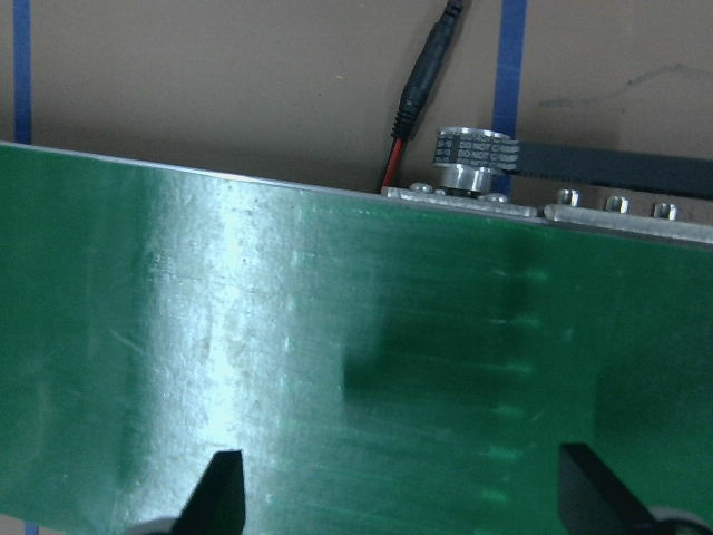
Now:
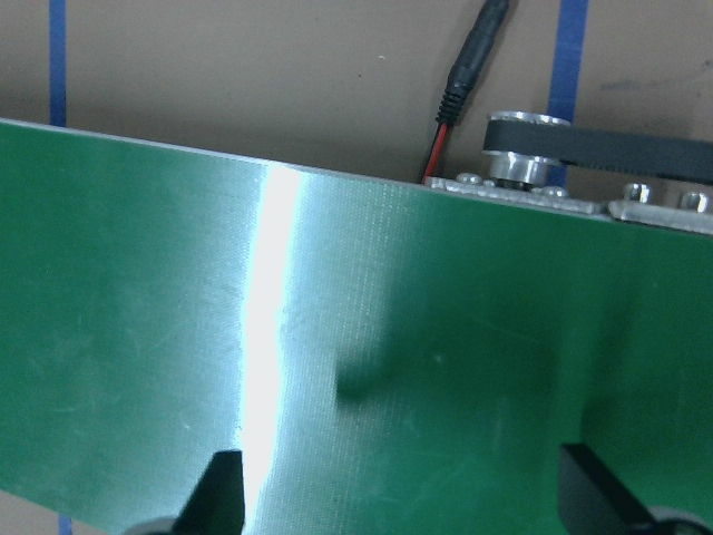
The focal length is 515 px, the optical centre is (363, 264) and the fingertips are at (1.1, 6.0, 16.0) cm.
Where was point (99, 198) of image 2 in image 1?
[70, 213]
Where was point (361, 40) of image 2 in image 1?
[320, 62]
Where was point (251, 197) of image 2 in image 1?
[222, 211]
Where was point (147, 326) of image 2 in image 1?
[121, 333]
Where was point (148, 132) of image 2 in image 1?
[117, 148]
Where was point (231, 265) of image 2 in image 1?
[205, 275]
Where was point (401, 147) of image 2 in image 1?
[359, 161]
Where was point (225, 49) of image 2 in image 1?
[189, 70]
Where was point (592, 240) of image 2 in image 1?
[531, 240]
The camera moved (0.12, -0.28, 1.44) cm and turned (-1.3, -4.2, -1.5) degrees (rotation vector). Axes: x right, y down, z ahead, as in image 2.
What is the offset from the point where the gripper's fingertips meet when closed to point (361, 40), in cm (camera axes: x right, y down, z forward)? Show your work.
In image 1: (320, 62)
Lens distortion: small
Without the rotation = (320, 62) rotated by (1.3, 4.2, 1.5) degrees = (363, 48)
Shift in y = 48 - 40 = 8 px, too small to triangulate
Depth by eye ≈ 21.9 cm
Right of the camera = (x - centre x) × depth / focal length = (361 - 363) × 21.9 / 515 = -0.1 cm
Down from the camera = (y - centre y) × depth / focal length = (40 - 264) × 21.9 / 515 = -9.5 cm
From the fingertips = (right, down, depth) - fingertips = (-0.1, -9.5, 21.9) - (1.1, 6.0, 16.0) = (-1.2, -15.5, 5.9) cm
Would closing now pinch that exact spot? no
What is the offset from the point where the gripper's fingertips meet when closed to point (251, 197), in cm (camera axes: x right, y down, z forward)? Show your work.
In image 1: (222, 211)
Lens distortion: small, but the parallax is too slight for a reliable depth
Depth by eye ≈ 17.0 cm
Right of the camera = (x - centre x) × depth / focal length = (251 - 363) × 17.0 / 515 = -3.7 cm
Down from the camera = (y - centre y) × depth / focal length = (197 - 264) × 17.0 / 515 = -2.2 cm
From the fingertips = (right, down, depth) - fingertips = (-3.7, -2.2, 17.0) - (1.1, 6.0, 16.0) = (-4.8, -8.2, 1.0) cm
Would closing now pinch that exact spot? no
